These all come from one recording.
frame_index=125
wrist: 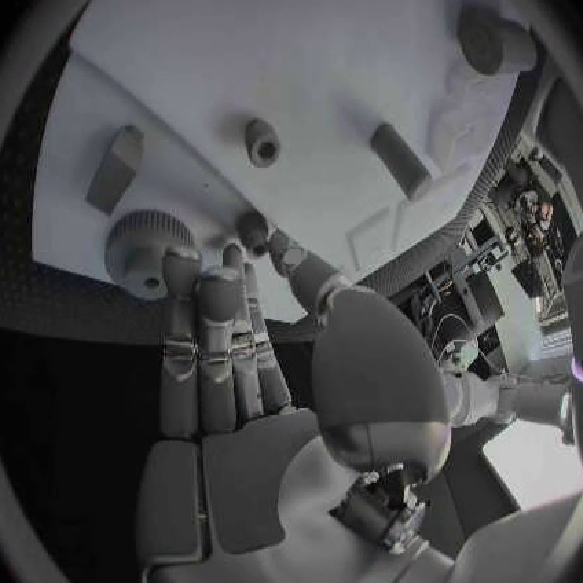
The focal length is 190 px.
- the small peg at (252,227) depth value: 119 millimeters
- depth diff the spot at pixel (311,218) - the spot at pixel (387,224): -55 millimeters
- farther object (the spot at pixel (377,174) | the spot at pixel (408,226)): The spot at pixel (408,226)
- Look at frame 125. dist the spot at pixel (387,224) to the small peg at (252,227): 159 millimeters
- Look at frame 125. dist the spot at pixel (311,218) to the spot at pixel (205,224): 78 millimeters
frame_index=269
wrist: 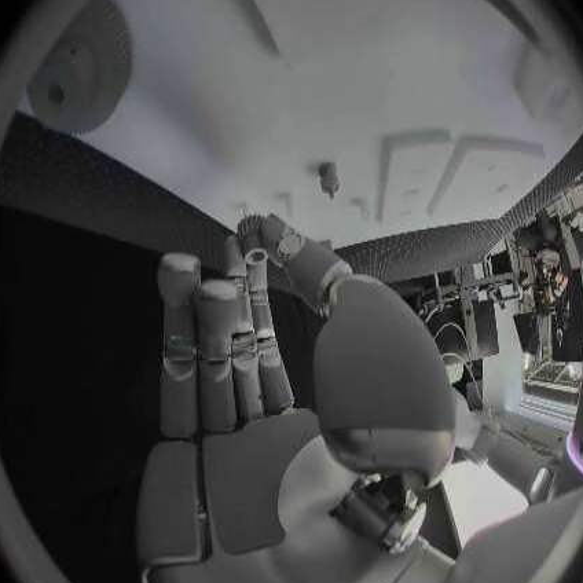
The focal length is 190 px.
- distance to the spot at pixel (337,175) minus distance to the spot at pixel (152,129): 64 millimeters
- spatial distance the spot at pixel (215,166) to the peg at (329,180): 83 millimeters
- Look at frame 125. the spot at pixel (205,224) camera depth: 113 millimeters
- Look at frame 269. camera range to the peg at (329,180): 126 millimeters
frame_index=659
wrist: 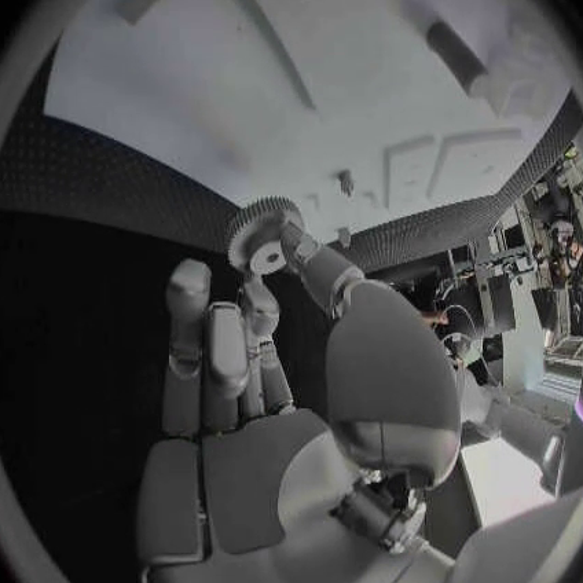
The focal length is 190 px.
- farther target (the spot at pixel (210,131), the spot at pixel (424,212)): The spot at pixel (424,212)
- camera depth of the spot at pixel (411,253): 528 millimeters
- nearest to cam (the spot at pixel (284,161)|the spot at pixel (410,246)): The spot at pixel (284,161)
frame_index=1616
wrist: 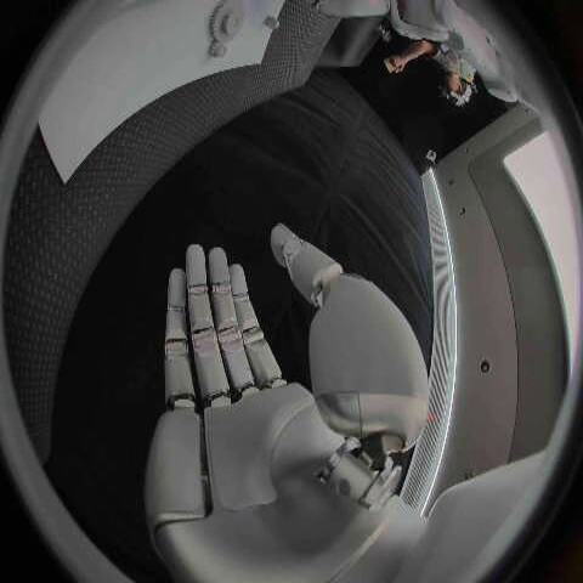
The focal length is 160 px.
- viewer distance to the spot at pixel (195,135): 235 millimeters
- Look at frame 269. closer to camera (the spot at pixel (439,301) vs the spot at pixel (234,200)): The spot at pixel (234,200)
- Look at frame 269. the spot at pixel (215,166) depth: 118 millimeters
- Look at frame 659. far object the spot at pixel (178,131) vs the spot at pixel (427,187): The spot at pixel (427,187)
